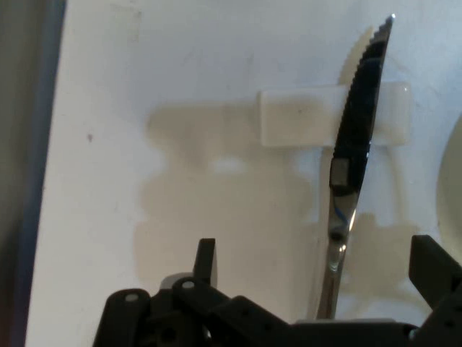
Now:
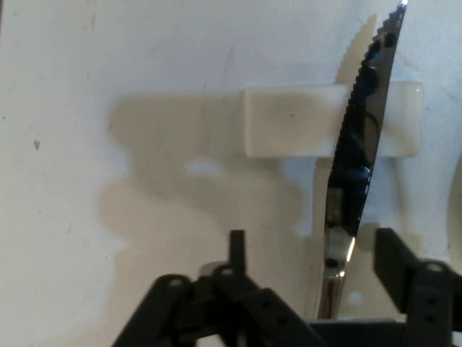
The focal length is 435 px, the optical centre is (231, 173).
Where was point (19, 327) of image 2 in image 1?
[72, 292]
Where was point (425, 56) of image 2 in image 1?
[414, 60]
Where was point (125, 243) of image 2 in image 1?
[162, 221]
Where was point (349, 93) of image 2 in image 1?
[347, 92]
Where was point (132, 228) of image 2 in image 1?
[167, 207]
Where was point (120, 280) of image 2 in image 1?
[157, 252]
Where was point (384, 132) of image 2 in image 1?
[377, 125]
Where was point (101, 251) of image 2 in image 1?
[141, 227]
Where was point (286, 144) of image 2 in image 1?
[295, 135]
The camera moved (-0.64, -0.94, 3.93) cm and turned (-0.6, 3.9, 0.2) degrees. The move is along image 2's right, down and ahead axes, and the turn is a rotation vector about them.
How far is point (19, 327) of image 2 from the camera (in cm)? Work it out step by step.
Match in image 1: (72, 292)
Lens distortion: small
Without the rotation = (72, 292) rotated by (0.6, -3.9, -0.2) degrees = (38, 291)
Shift in y = 291 - 327 = -36 px
Pixels from centre = 291 - 173 = 118 px
Depth = (focal length * move down - pixels from centre * move ahead) / shift = (435 * (-0.94) - 118 * 3.93) / (-36) = (-408.9 - 463.74) / (-36) = -872.64 / (-36) = 24.2 cm
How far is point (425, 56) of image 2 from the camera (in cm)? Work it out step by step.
Match in image 1: (414, 60)
Lens distortion: small
Without the rotation = (414, 60) rotated by (0.6, -3.9, -0.2) degrees = (380, 58)
Shift in x = 380 - 425 = -45 px
Pixels from centre = 380 - 231 = 149 px
Depth = (focal length * move right - pixels from centre * move ahead) / shift = (435 * (-0.64) - 149 * 3.93) / (-45) = (-278.4 - 585.57) / (-45) = -863.97 / (-45) = 19.2 cm
